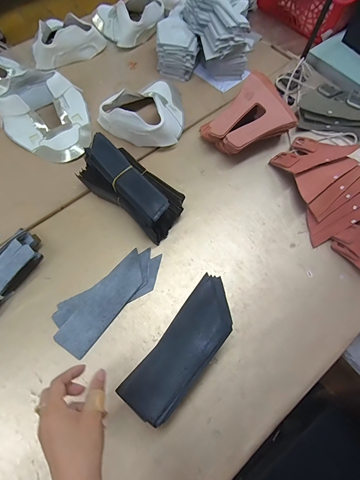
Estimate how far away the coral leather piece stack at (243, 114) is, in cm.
60.5
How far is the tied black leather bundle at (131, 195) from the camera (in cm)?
52.4
